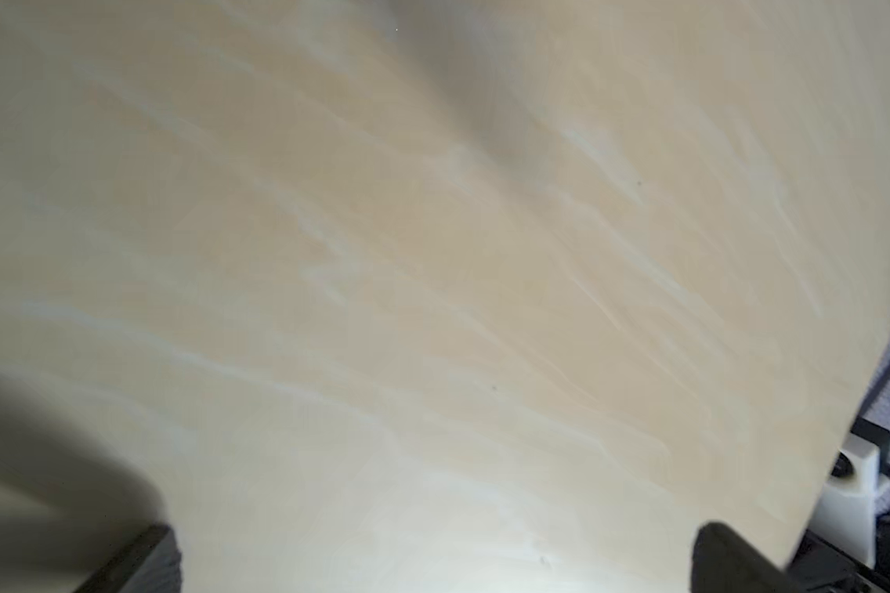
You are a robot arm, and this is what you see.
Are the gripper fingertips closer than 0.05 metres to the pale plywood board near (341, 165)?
no
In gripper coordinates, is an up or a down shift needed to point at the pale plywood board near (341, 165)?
up
